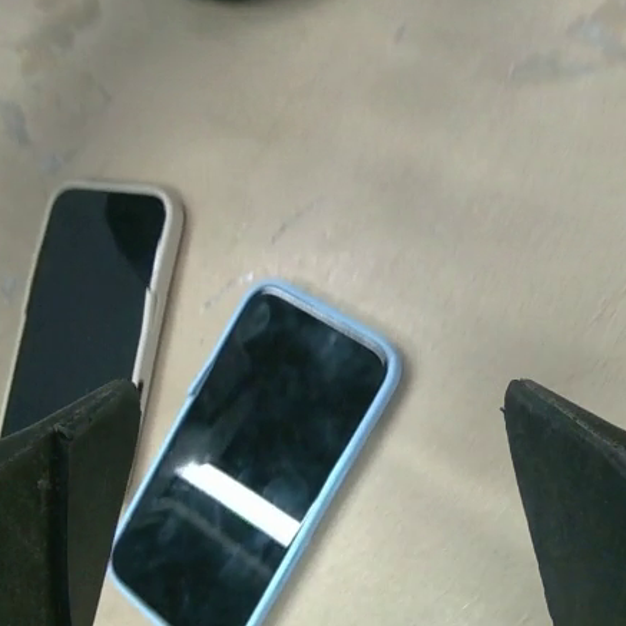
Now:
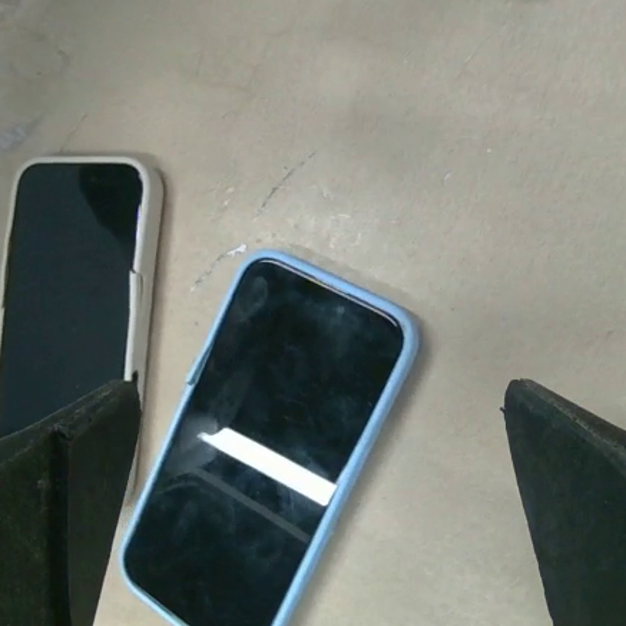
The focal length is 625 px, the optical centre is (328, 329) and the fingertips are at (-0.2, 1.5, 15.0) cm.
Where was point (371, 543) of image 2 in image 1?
[344, 555]
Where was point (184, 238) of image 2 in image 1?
[197, 264]
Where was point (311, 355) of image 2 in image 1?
[303, 377]
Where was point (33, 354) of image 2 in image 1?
[48, 358]
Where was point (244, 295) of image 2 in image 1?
[247, 319]
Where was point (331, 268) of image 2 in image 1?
[328, 301]
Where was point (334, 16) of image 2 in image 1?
[349, 82]
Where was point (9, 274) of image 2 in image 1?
[34, 284]
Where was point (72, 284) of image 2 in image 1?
[91, 297]
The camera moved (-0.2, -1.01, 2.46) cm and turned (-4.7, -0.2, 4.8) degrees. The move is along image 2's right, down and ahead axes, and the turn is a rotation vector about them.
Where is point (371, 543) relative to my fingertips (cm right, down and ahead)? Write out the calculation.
In image 1: (344, 555)
Lens distortion: small
With the camera's turn undone = (344, 555) rotated by (4.7, 0.2, -4.8) degrees = (362, 497)
Parallax in y = 497 − 543 = -46 px
Pixels from centre = 497 − 329 = 168 px
Depth = (focal length × move down − pixels from centre × move ahead) / parallax = (625 × (-1.01) − 168 × 2.46) / (-46) = (-631.25 − 413.28) / (-46) = -1044.53 / (-46) = 22.7 cm
Right of the camera = (x − centre x) × depth / focal length = (371 − 328) × 22.7 / 625 = 1.6 cm
Down from the camera = (y − centre y) × depth / focal length = (543 − 329) × 22.7 / 625 = 7.8 cm
Offset = (right, down, depth) − fingertips = (1.6, 7.8, 22.7) − (-0.2, 1.5, 15.0) = (1.8, 6.3, 7.7) cm
Between the fingers? no
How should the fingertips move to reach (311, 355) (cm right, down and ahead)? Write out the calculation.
In image 1: (303, 377)
Lens distortion: small
With the camera's turn undone = (303, 377) rotated by (4.7, 0.2, -4.8) degrees = (307, 328)
Parallax in y = 328 − 355 = -27 px
Pixels from centre = 328 − 329 = -1 px
Depth = (focal length × move down − pixels from centre × move ahead) / parallax = (625 × (-1.01) − (-1) × 2.46) / (-27) = (-631.25 − (-2.46)) / (-27) = -628.79 / (-27) = 23.3 cm
Right of the camera = (x − centre x) × depth / focal length = (311 − 328) × 23.3 / 625 = -0.6 cm
Down from the camera = (y − centre y) × depth / focal length = (355 − 329) × 23.3 / 625 = 1.0 cm
Offset = (right, down, depth) − fingertips = (-0.6, 1.0, 23.3) − (-0.2, 1.5, 15.0) = (-0.4, -0.5, 8.3) cm
Between the fingers? no
